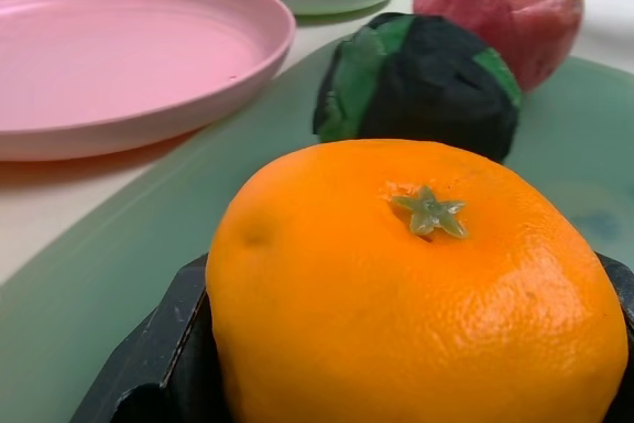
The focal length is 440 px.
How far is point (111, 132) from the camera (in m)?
0.14
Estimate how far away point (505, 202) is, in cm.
7.3
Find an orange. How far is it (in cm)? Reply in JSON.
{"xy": [418, 303], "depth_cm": 5.7}
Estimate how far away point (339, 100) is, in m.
0.12
